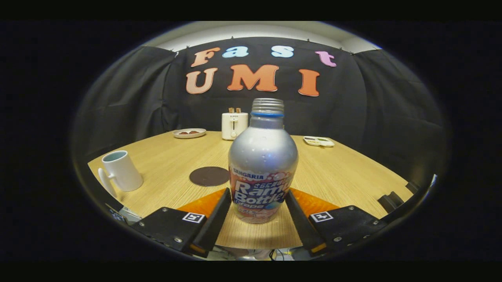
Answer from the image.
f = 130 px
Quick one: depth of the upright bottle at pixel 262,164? about 4 inches
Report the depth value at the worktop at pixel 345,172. about 11 inches
